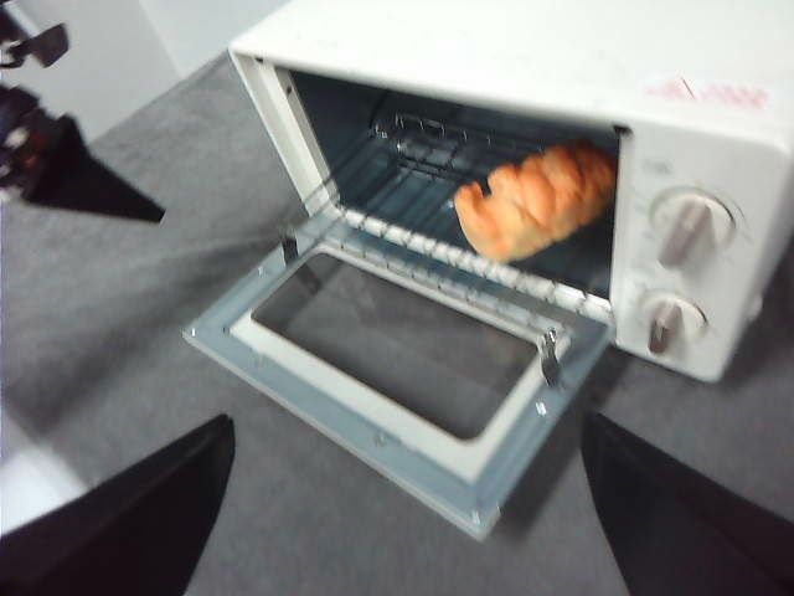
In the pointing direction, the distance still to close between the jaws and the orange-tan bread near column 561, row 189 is 24.8 cm.
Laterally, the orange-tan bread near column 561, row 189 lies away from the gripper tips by 9.6 cm right.
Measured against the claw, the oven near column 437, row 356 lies right.
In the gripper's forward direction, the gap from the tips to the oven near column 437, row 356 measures 29.1 cm.
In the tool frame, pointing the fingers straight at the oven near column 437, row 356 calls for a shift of 2.4 cm right and 13.3 cm down.
